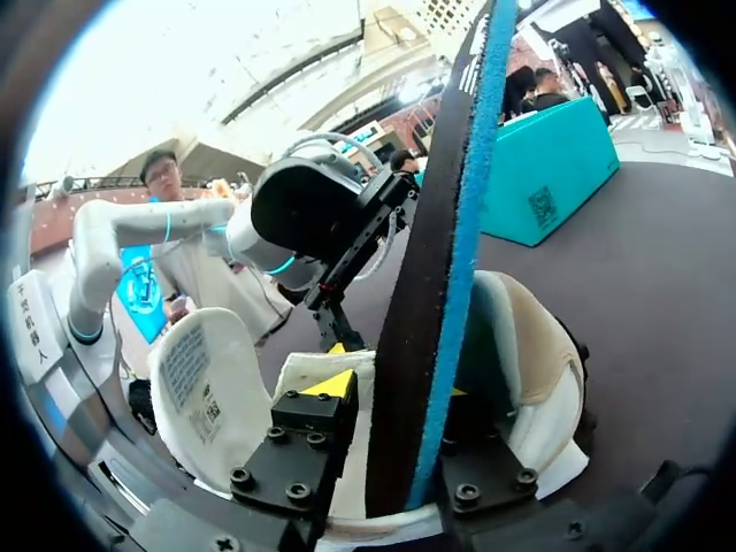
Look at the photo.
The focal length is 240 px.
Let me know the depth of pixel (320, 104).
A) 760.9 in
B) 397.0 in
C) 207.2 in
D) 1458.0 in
C)
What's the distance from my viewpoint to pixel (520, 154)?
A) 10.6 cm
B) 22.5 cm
B)
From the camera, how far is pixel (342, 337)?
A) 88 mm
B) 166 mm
B)
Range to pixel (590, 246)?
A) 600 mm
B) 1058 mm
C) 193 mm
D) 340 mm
C)
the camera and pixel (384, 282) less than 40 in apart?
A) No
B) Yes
B)
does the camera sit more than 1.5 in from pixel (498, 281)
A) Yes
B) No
A)
